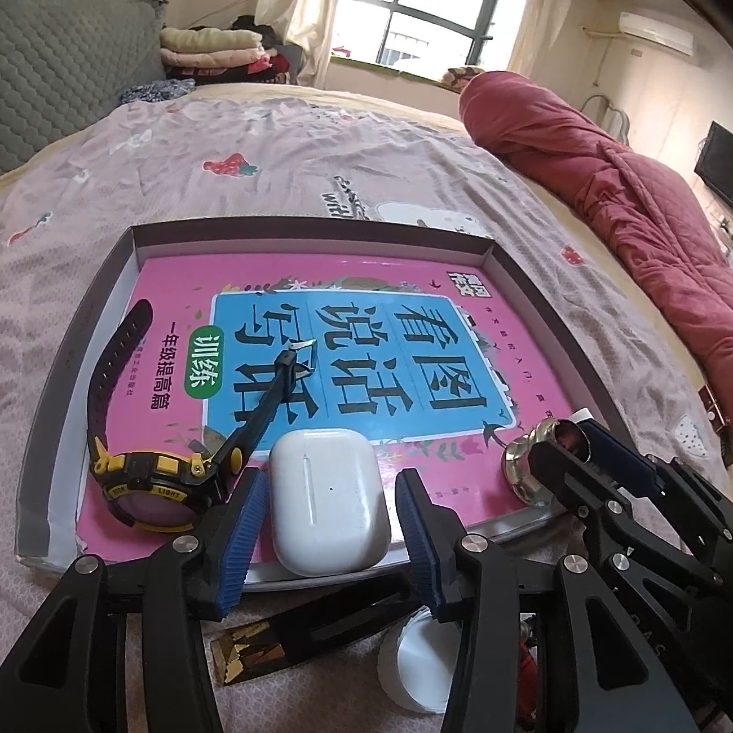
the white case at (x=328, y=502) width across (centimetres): 4.1
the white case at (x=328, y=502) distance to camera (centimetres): 11.7
